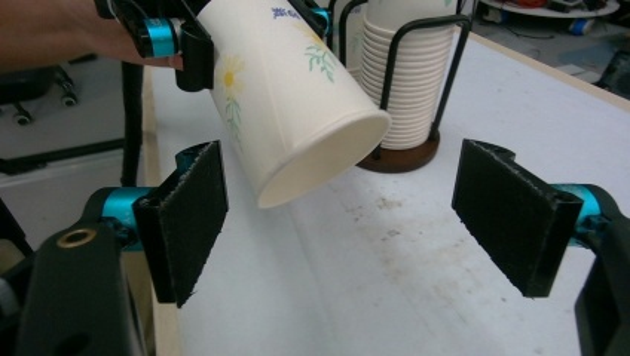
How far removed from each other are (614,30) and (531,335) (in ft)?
10.654

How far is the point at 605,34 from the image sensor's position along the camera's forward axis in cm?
232.3

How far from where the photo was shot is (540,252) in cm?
6.9

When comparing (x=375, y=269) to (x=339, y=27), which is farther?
(x=339, y=27)

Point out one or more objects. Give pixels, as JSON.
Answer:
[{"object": "wire holder", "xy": [388, 77]}]

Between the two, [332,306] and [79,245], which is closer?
[79,245]

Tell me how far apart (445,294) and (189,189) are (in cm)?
19.1

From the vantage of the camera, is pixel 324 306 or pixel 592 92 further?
pixel 592 92

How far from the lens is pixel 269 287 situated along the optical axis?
0.220 m

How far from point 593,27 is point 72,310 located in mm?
3420

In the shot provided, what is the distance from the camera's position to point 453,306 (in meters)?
0.207

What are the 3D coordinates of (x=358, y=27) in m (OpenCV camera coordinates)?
(0.043, -0.146, 0.312)

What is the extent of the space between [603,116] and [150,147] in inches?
19.76

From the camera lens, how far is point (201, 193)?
88 millimetres

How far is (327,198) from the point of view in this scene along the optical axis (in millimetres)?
279

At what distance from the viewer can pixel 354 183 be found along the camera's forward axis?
29.2 centimetres

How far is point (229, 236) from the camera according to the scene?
0.252 m

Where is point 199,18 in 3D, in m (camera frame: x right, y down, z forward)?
(-0.052, -0.073, 0.146)
